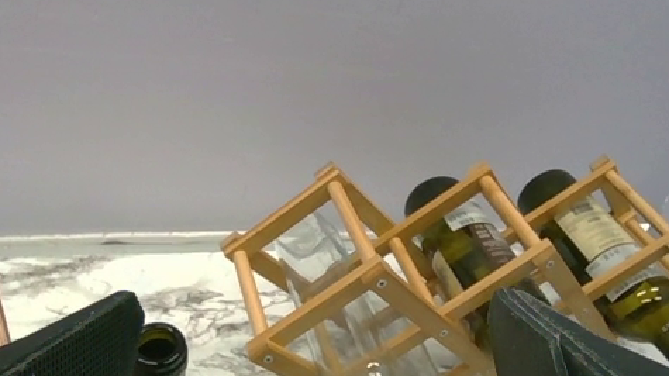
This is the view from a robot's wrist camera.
In 3D, how far are the fingertips from the wine bottle near 464,247?
Distance is 44.3 cm.
